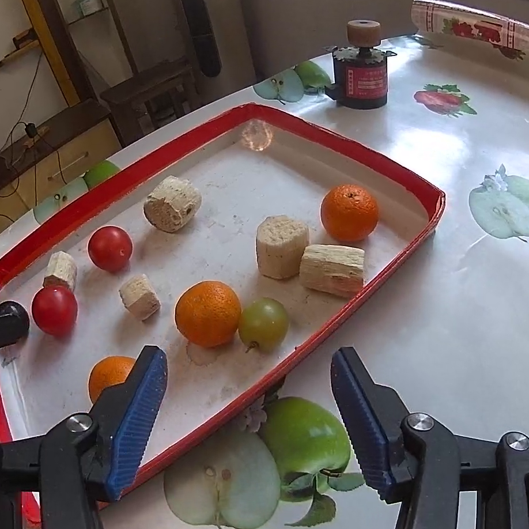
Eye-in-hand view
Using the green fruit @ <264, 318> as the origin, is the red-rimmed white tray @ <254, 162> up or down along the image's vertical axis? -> Up.
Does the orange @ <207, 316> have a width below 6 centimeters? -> Yes.
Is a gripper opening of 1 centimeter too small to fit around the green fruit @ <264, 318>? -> Yes.
